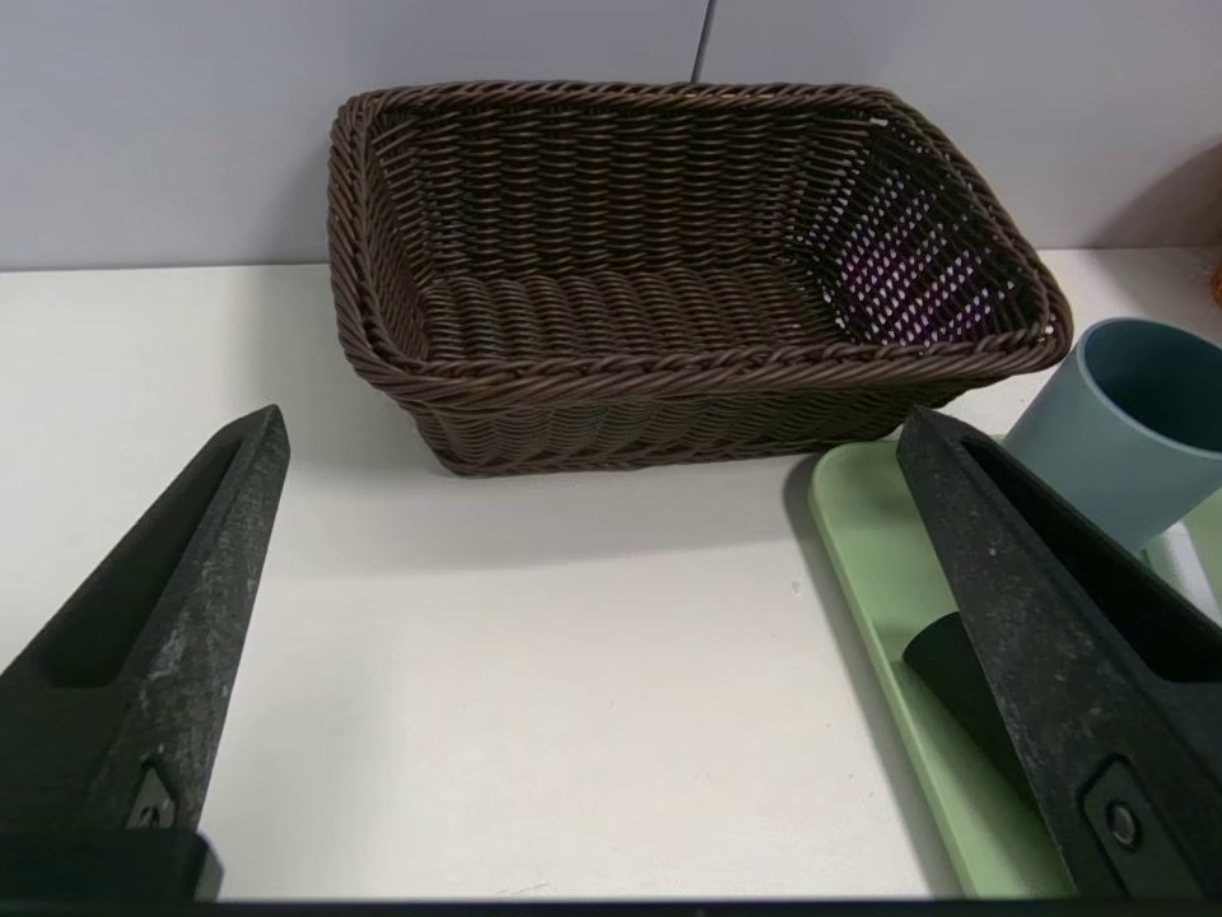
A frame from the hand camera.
Compared with the spot now at the image centre, does the blue-grey cup slip out of the picture earlier or later when the camera turns right? -> later
Is it false that the blue-grey cup sits right of the photo's centre? -> no
